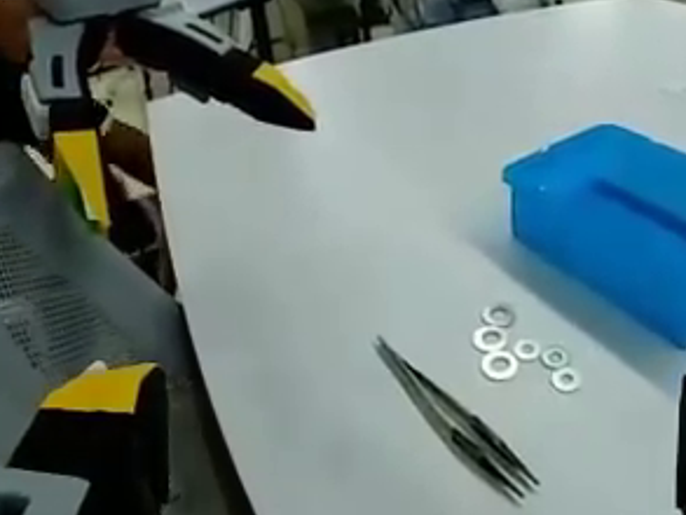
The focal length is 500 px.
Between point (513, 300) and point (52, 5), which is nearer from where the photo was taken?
point (52, 5)

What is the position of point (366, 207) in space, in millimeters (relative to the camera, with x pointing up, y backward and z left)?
(40, -396, -19)

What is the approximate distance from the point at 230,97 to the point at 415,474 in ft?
0.73

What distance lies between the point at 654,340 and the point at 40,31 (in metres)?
0.38

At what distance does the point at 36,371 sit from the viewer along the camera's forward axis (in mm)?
211

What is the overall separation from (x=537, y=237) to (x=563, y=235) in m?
0.03

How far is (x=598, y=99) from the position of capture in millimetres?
494

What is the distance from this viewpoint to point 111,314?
0.29 meters

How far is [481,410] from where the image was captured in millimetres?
234

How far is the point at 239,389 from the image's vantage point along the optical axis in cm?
27.0

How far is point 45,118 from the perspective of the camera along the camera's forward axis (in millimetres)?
198

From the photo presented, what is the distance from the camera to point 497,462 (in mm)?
209

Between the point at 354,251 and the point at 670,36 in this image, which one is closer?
the point at 354,251

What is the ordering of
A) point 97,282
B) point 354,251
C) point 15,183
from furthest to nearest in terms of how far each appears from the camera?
point 354,251 → point 97,282 → point 15,183

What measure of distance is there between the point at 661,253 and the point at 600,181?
97 mm

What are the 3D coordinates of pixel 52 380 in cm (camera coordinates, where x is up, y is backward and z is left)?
(-7.0, -21.9, 15.0)

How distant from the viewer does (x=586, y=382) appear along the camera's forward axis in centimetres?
23.0

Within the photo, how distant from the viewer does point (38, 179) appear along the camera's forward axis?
0.26m

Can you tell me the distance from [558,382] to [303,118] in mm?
202

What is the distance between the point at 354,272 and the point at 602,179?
8.41 inches

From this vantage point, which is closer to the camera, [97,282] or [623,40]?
[97,282]

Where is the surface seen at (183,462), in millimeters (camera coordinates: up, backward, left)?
(-116, -250, 91)

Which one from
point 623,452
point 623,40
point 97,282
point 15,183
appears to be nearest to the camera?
point 623,452
